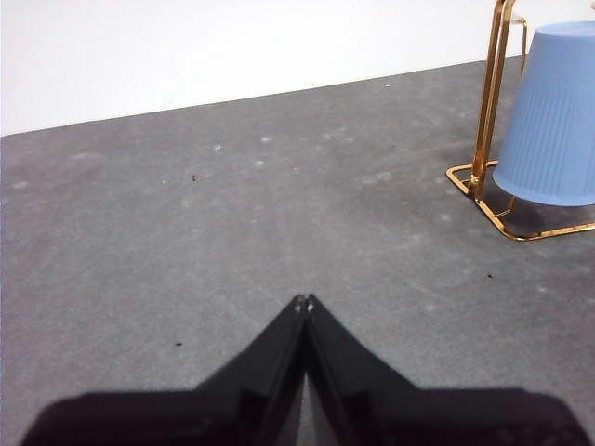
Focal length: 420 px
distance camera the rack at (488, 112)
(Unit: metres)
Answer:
That's 0.347 m.
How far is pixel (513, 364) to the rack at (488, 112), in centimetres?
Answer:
I'd say 20.3 cm.
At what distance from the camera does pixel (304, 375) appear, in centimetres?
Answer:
Maybe 12.4 cm.
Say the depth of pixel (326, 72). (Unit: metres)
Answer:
Approximately 0.719 m.
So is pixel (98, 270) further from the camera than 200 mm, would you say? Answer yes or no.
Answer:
yes
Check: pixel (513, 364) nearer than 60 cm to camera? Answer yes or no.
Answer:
yes
